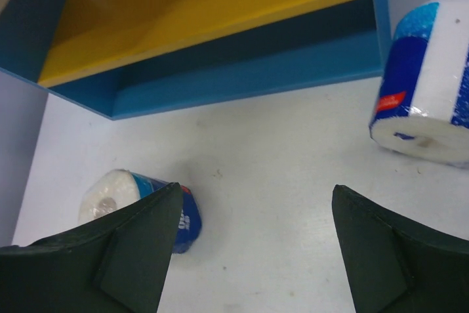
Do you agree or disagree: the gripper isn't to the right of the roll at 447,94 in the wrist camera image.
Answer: Agree
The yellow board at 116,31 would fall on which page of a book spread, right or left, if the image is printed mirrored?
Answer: Right
